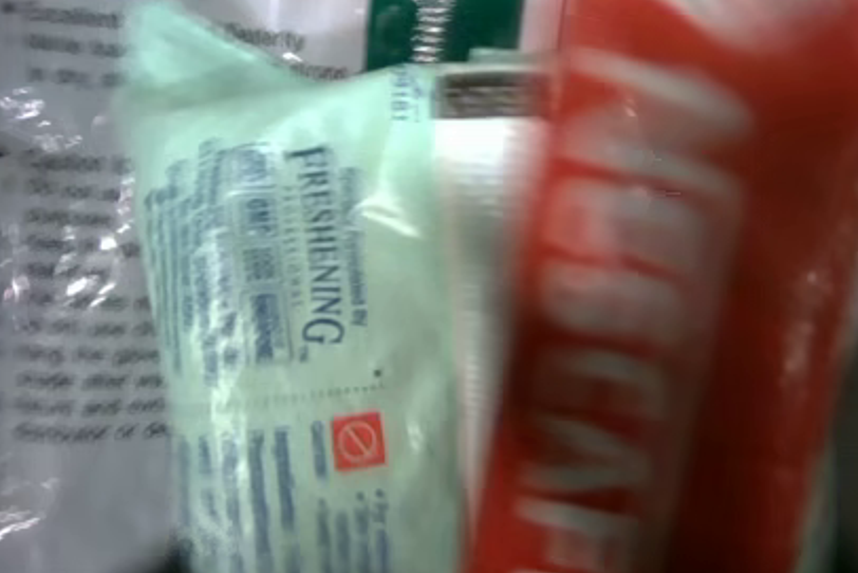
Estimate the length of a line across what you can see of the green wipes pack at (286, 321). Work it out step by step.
Physical span ≈ 3.1 cm
Endpoints: (157, 333), (449, 308)
Span in the image = √((449 − 157)² + (333 − 308)²) = 293 px
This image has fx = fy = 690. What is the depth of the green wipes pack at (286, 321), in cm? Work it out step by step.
Distance = focal length × physical span ÷ span in the image = 690 × 3.1 ÷ 293 = 7.3 cm
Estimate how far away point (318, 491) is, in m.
0.068
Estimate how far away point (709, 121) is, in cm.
7.4
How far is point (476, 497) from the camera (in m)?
0.070
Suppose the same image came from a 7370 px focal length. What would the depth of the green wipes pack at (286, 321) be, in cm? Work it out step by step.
Distance = focal length × physical span ÷ span in the image = 7370 × 3.1 ÷ 293 = 78.0 cm
